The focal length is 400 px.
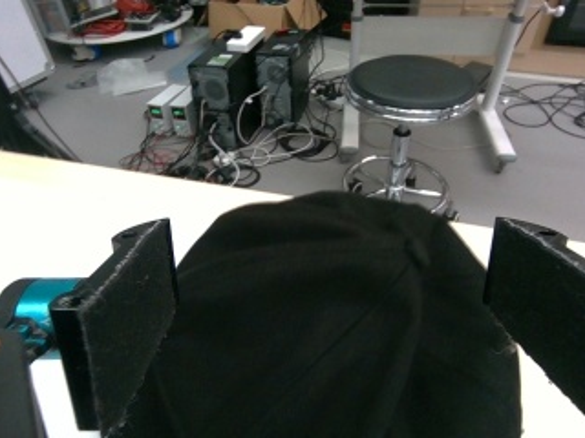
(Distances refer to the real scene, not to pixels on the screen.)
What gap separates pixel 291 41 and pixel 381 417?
1.720 metres

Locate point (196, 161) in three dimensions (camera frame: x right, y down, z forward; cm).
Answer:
(-38.4, -23.0, 158.5)

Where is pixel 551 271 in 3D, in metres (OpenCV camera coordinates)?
(0.052, 0.010, 0.080)

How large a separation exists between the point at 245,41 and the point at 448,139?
3.111 feet

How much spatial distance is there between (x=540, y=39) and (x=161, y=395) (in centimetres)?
256.2

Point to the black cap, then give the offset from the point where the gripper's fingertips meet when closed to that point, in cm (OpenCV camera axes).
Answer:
(331, 309), offset (1.3, 4.2, 10.1)

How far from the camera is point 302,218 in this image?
9.71 inches

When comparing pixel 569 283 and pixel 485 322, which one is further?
pixel 485 322

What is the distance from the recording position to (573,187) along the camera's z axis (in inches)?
57.78

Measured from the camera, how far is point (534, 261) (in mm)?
85

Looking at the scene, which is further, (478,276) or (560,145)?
(560,145)

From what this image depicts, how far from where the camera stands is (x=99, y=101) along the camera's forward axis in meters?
2.095

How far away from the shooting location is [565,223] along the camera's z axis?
4.380ft

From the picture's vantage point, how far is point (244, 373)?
0.642 ft

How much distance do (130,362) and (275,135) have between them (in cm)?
170.7

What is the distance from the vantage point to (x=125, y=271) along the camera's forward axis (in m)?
0.076

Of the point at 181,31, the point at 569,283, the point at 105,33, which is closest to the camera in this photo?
the point at 569,283

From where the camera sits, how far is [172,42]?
2.687 meters
